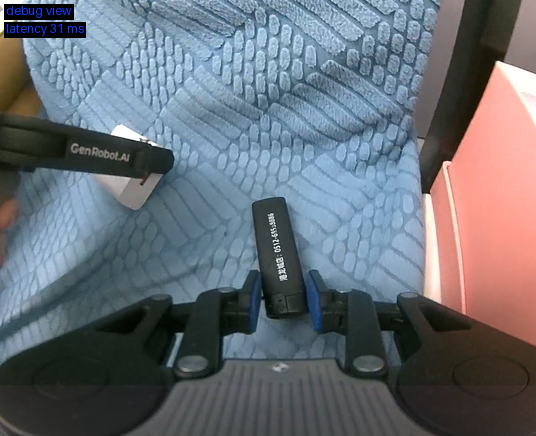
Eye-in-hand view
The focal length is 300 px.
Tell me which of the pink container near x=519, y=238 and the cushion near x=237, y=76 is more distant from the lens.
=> The cushion.
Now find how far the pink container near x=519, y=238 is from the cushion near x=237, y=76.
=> 19.9 cm.
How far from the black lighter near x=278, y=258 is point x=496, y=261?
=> 12.0 cm.
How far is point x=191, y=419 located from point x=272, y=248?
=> 11.1 cm.
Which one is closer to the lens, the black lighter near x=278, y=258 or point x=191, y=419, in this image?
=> Point x=191, y=419.
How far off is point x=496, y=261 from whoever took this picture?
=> 12.5 cm.
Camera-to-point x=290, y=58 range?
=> 17.4 cm.
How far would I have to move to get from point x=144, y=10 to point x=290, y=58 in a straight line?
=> 11.4 cm.
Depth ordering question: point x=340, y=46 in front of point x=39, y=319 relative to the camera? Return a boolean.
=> True
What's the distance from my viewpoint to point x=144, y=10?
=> 16.2 cm.
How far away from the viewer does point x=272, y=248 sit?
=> 15.0 cm.
